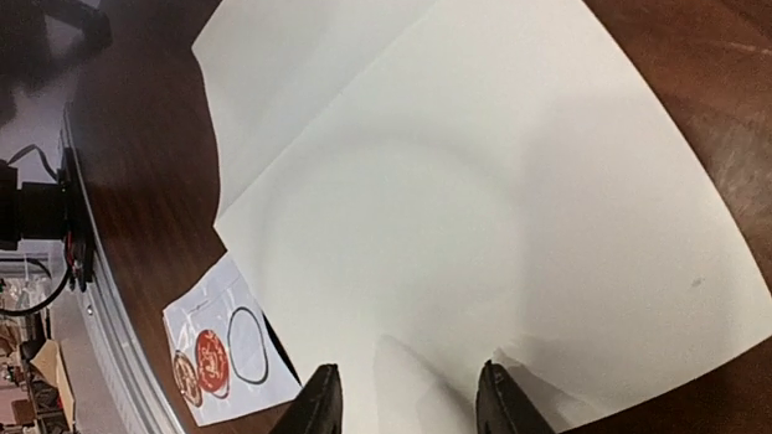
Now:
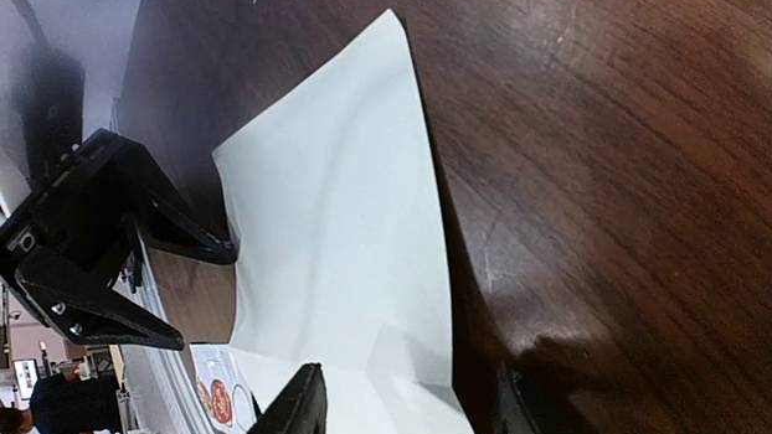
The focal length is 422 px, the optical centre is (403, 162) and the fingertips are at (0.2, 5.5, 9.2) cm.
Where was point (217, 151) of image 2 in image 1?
[197, 43]
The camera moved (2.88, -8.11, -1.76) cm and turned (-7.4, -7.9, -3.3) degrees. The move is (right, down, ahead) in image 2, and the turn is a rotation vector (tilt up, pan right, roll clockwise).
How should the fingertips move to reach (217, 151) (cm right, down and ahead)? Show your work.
In image 1: (197, 43)
Lens distortion: noticeable, but triangulation still works here
Without the rotation = (197, 43) rotated by (7.4, 7.9, 3.3) degrees = (266, -20)
Parallax in y = -20 - 151 = -171 px
Pixels from centre = -20 - 162 = -182 px
Depth = (focal length · move down - pixels from centre · move ahead) / parallax = (422 · (-8.11) - (-182) · (-1.76)) / (-171) = (-3422.42 - 320.32) / (-171) = -3742.74 / (-171) = 21.9 cm
Right of the camera ≈ -10.3 cm
Down from the camera ≈ -0.6 cm
From the fingertips = (right, down, depth) - fingertips = (-10.3, -0.6, 21.9) - (0.2, 5.5, 9.2) = (-10.5, -6.1, 12.7) cm
Between the fingers? no
